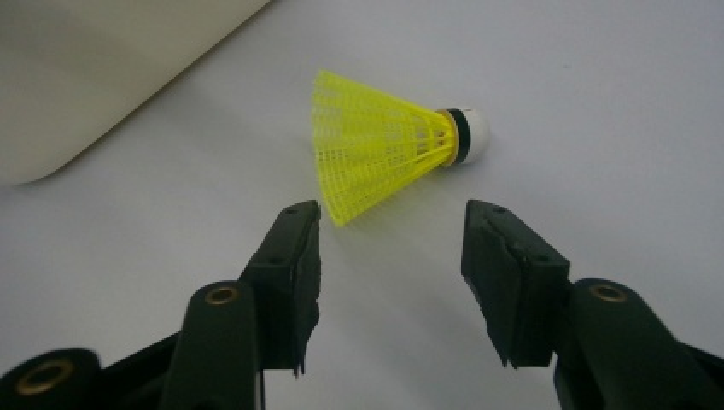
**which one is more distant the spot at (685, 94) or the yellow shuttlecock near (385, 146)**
spot at (685, 94)

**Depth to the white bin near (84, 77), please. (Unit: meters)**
0.173

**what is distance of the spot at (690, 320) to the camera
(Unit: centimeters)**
14.9

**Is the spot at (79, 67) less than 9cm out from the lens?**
nope

